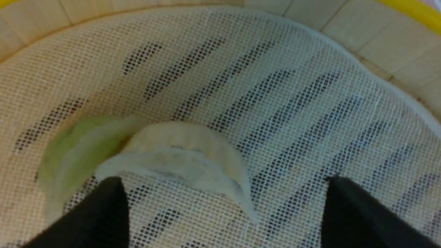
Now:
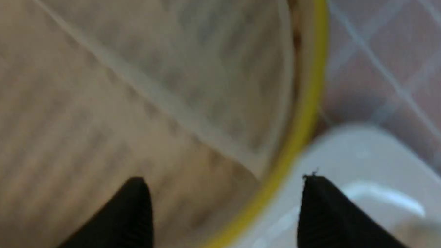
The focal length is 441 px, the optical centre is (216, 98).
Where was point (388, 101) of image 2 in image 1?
out of view
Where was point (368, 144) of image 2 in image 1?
out of view
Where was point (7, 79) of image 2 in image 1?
out of view
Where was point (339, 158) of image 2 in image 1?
out of view
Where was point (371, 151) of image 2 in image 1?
out of view
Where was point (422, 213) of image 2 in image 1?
out of view
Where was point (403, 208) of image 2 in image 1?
out of view
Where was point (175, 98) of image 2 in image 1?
out of view
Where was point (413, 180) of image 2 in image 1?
out of view
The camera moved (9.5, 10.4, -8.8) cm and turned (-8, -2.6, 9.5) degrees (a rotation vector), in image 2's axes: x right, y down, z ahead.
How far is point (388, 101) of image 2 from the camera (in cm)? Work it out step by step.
Match in image 1: out of view, so can't triangulate
Depth ≈ 27.3 cm
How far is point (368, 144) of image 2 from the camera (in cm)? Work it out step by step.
Match in image 1: out of view, so can't triangulate
Depth ≈ 23.8 cm
